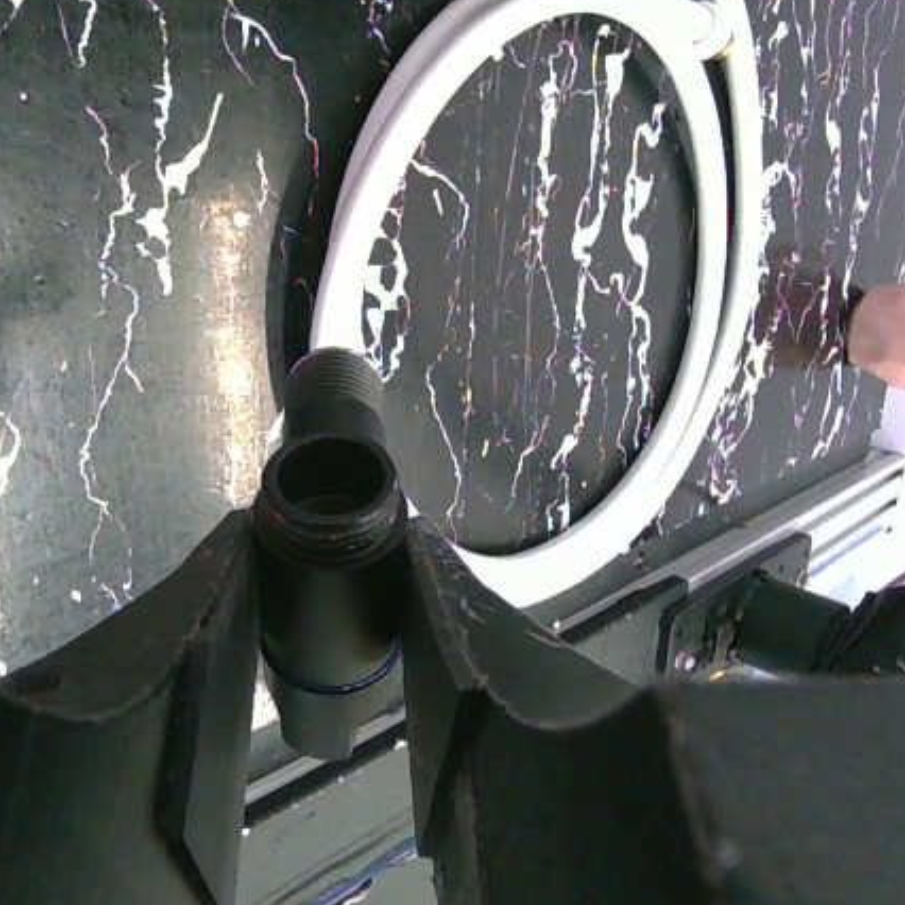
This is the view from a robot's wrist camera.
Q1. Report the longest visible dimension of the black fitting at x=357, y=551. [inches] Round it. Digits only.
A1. 3

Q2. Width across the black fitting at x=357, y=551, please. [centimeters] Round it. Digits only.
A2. 2

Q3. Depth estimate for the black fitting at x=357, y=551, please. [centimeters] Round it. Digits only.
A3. 12

